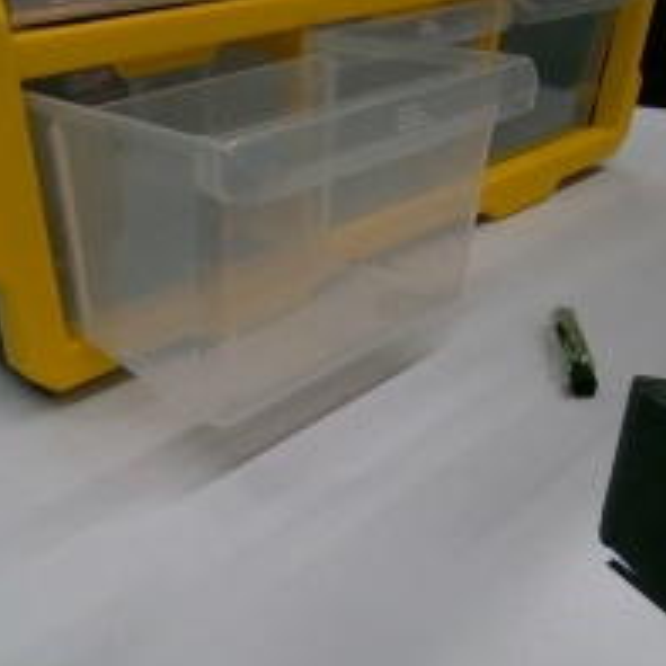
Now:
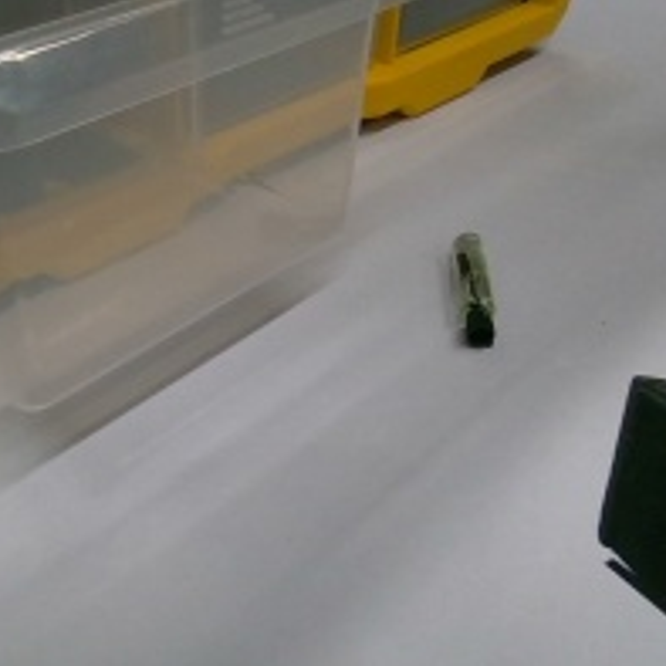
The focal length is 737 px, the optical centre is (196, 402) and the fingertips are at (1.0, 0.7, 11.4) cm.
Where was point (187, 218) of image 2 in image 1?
[313, 294]
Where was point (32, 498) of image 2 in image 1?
[209, 505]
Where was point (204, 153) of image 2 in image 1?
[331, 240]
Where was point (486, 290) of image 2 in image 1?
[585, 350]
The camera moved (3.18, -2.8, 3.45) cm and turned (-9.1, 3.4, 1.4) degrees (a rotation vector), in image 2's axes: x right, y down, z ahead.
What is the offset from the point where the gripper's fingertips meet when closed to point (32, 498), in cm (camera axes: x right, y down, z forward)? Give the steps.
In image 1: (209, 505)
Lens distortion: small
With the camera's turn undone = (209, 505) rotated by (9.1, -3.4, -1.4) degrees = (166, 387)
Shift in x = 166 - 32 = 134 px
Pixels from centre = 166 - 196 = -30 px
Depth = (focal length * move right - pixels from centre * move ahead) / shift = (737 * 3.18 - (-30) * 3.45) / 134 = (2343.66 - (-103.5)) / 134 = 2447.16 / 134 = 18.3 cm
Right of the camera = (x - centre x) * depth / focal length = (32 - 196) * 18.3 / 737 = -4.1 cm
Down from the camera = (y - centre y) * depth / focal length = (498 - 402) * 18.3 / 737 = 2.4 cm
From the fingertips = (right, down, depth) - fingertips = (-4.1, 2.4, 18.3) - (1.0, 0.7, 11.4) = (-5.1, 1.7, 6.9) cm
If I closed now, would that point be between the fingertips? no
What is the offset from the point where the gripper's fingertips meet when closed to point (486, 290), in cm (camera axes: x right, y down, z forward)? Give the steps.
In image 1: (585, 350)
Lens distortion: small
With the camera's turn undone = (585, 350) rotated by (9.1, -3.4, -1.4) degrees = (537, 224)
Shift in y = 224 - 290 = -66 px
Pixels from centre = 224 - 402 = -178 px
Depth = (focal length * move down - pixels from centre * move ahead) / shift = (737 * (-2.8) - (-178) * 3.45) / (-66) = (-2063.6 - (-614.1)) / (-66) = -1449.5 / (-66) = 22.0 cm
Right of the camera = (x - centre x) * depth / focal length = (486 - 196) * 22.0 / 737 = 8.7 cm
Down from the camera = (y - centre y) * depth / focal length = (290 - 402) * 22.0 / 737 = -3.3 cm
From the fingertips = (right, down, depth) - fingertips = (8.7, -3.3, 22.0) - (1.0, 0.7, 11.4) = (7.7, -4.0, 10.6) cm
If I closed now, would that point be between the fingertips? no
